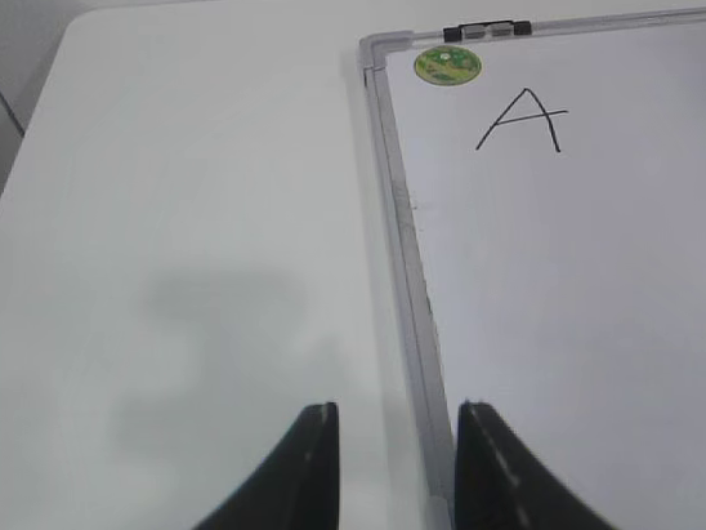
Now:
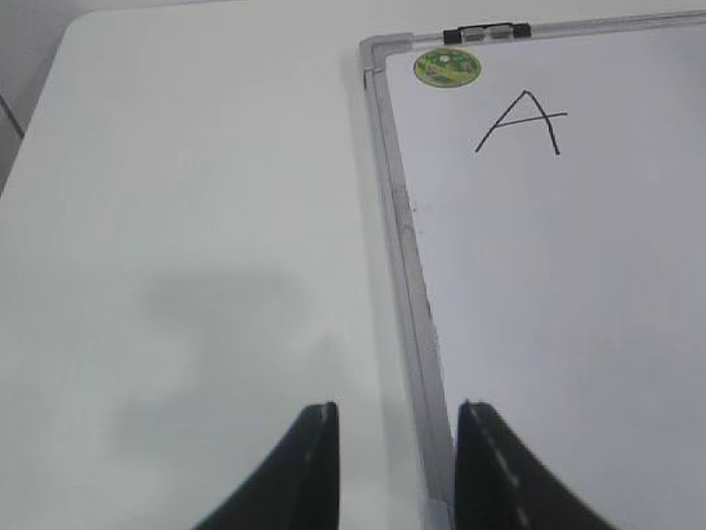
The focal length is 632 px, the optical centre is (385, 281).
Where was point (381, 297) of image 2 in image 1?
[382, 295]
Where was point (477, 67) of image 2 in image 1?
[477, 65]
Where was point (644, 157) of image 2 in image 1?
[644, 155]
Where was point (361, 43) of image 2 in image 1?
[361, 41]
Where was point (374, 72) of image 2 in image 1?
[374, 70]
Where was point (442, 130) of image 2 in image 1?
[442, 129]
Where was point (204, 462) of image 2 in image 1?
[205, 460]
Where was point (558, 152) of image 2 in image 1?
[559, 150]
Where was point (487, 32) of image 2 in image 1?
[488, 30]
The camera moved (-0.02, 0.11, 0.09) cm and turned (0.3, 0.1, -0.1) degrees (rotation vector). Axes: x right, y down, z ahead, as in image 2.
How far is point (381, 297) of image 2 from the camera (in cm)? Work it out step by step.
Match in image 1: (382, 295)
Lens distortion: small
Without the rotation = (382, 295) rotated by (-0.3, -0.1, 0.1) degrees = (381, 298)
Shift in y = 298 − 297 = 1 px, too small to triangulate
Estimated depth ≈ 39.0 cm
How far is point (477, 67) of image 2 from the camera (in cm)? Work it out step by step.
Match in image 1: (477, 65)
Lens distortion: small
Without the rotation = (477, 65) rotated by (-0.3, -0.1, 0.1) degrees = (476, 69)
Shift in y = 69 − 67 = 2 px, too small to triangulate
Estimated depth ≈ 53.2 cm
